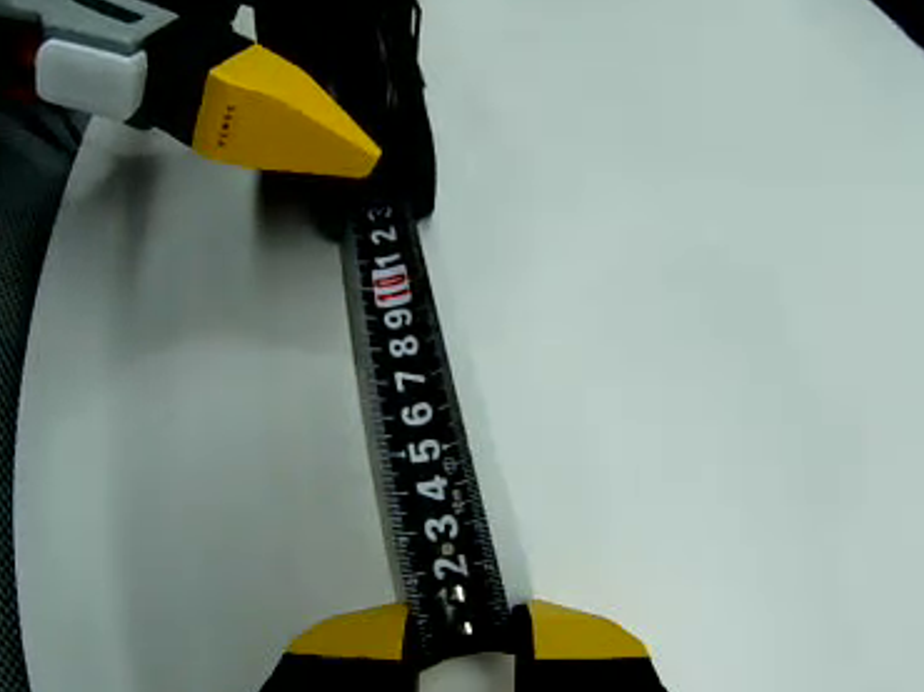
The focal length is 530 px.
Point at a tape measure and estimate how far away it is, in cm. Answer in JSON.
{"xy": [438, 528], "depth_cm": 11.0}
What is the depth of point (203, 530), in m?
0.136
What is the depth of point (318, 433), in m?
0.147
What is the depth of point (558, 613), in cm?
9.7
